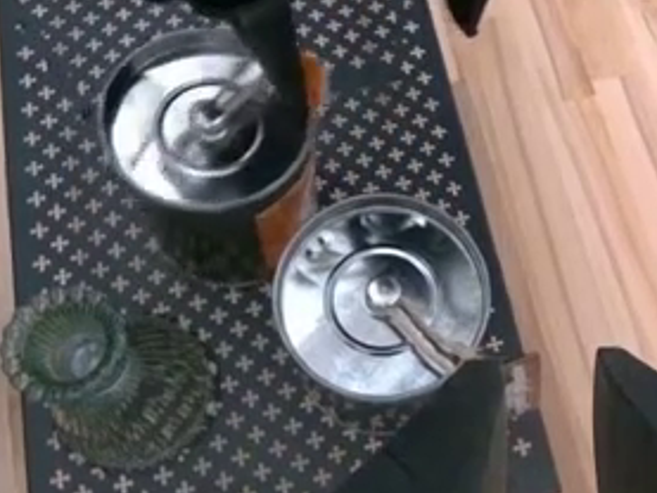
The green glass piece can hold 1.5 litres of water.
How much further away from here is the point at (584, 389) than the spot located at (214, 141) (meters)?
about 0.183 m
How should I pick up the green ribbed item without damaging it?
Gently, around its body
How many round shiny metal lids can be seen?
Two
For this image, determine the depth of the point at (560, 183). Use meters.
about 0.523 m
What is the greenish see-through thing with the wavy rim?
A glass vase
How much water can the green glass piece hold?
1.5 litres
